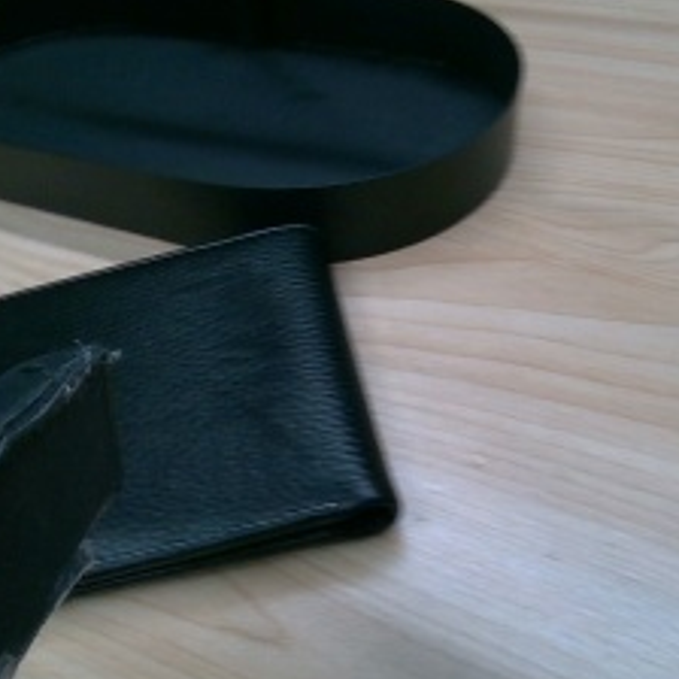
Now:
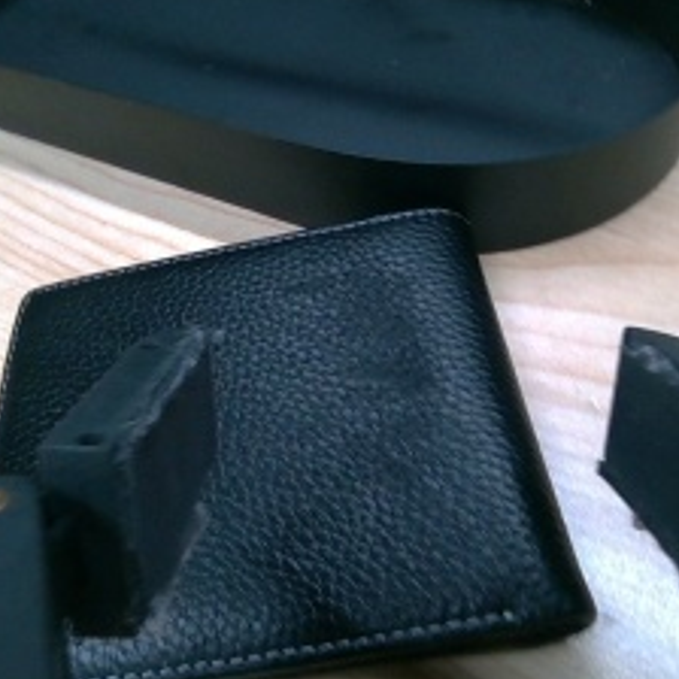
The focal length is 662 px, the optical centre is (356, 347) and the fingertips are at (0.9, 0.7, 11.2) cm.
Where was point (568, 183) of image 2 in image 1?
[403, 198]
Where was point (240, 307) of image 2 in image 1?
[138, 307]
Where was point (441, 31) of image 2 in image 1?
[318, 92]
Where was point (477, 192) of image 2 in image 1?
[331, 210]
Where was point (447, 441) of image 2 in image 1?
[292, 389]
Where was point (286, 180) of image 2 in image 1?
[182, 211]
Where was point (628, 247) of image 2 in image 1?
[459, 250]
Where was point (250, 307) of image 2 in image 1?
[145, 306]
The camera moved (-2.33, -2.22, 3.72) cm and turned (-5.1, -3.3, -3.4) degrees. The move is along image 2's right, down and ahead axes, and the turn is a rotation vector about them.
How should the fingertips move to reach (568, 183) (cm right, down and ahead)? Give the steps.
Match in image 1: (403, 198)
Lens distortion: small
Corrected for the turn = (403, 198) rotated by (5.1, 3.3, 3.4) degrees = (454, 138)
Shift in x = 454 - 568 = -114 px
Pixels from centre = 454 - 356 = 98 px
Depth = (focal length * move right - pixels from centre * move ahead) / shift = (662 * (-2.33) - 98 * 3.72) / (-114) = (-1542.46 - 364.56) / (-114) = -1907.02 / (-114) = 16.7 cm
Right of the camera = (x - centre x) * depth / focal length = (568 - 356) * 16.7 / 662 = 5.3 cm
Down from the camera = (y - centre y) * depth / focal length = (183 - 347) * 16.7 / 662 = -4.1 cm
From the fingertips = (right, down, depth) - fingertips = (5.3, -4.1, 16.7) - (0.9, 0.7, 11.2) = (4.4, -4.8, 5.5) cm
Between the fingers? no
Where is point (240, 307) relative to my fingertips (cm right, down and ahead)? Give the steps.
Match in image 1: (138, 307)
Lens distortion: small
Corrected for the turn = (138, 307) rotated by (5.1, 3.3, 3.4) degrees = (182, 237)
Shift in y = 237 - 307 = -70 px
Pixels from centre = 237 - 347 = -110 px
Depth = (focal length * move down - pixels from centre * move ahead) / shift = (662 * (-2.22) - (-110) * 3.72) / (-70) = (-1469.64 - (-409.2)) / (-70) = -1060.44 / (-70) = 15.1 cm
Right of the camera = (x - centre x) * depth / focal length = (240 - 356) * 15.1 / 662 = -2.6 cm
Down from the camera = (y - centre y) * depth / focal length = (307 - 347) * 15.1 / 662 = -0.9 cm
From the fingertips = (right, down, depth) - fingertips = (-2.6, -0.9, 15.1) - (0.9, 0.7, 11.2) = (-3.5, -1.6, 3.9) cm
Between the fingers? no
